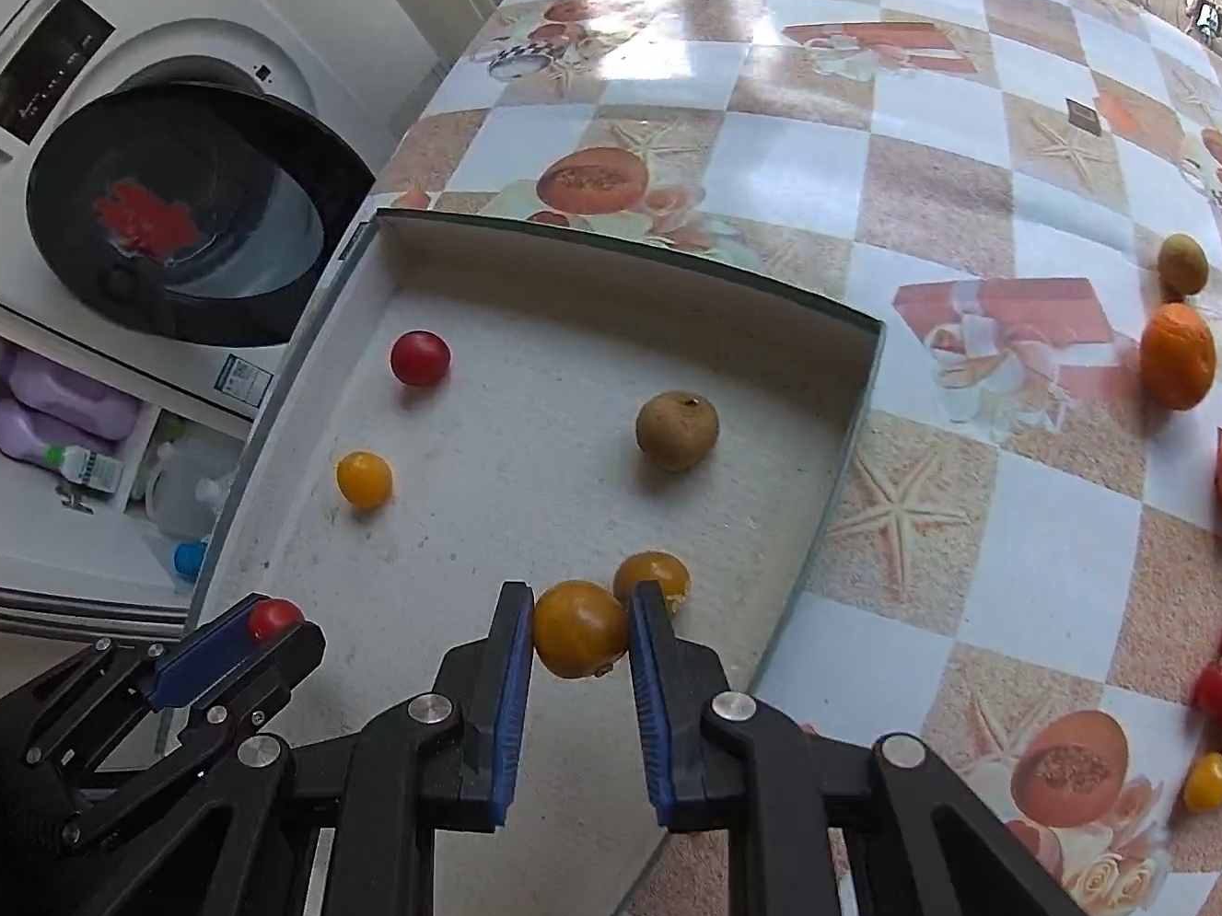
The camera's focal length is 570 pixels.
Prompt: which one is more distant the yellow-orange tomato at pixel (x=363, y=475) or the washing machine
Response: The washing machine.

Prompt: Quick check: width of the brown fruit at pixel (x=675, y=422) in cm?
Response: 2.4 cm.

